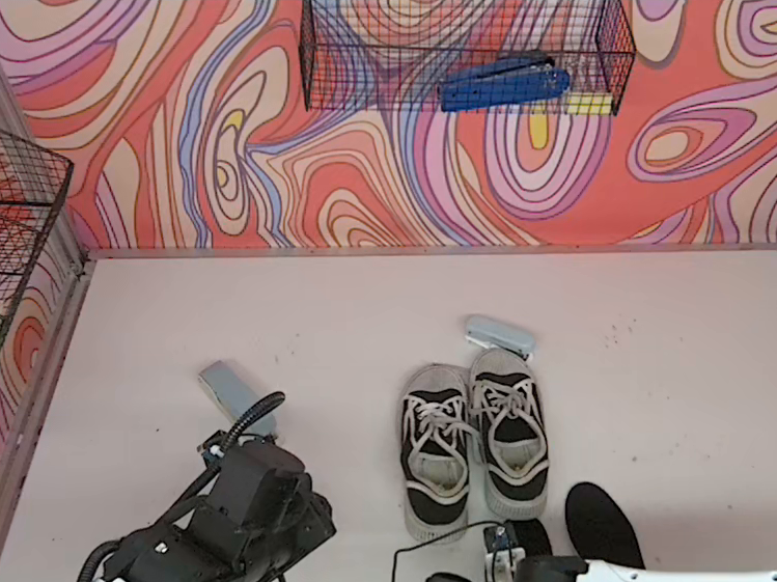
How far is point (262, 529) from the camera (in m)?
0.62
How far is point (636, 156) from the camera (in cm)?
114.0
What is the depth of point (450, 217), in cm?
121.8
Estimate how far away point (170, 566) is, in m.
0.56
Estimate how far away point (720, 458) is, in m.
0.99
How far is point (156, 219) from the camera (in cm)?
121.3
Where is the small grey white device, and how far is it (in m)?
(514, 339), 1.062 m
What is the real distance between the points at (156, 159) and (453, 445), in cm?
61.8
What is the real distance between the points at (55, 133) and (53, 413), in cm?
39.8
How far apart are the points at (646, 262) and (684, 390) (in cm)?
27.5
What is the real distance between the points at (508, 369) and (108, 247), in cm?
69.5
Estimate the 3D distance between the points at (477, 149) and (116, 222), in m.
0.58
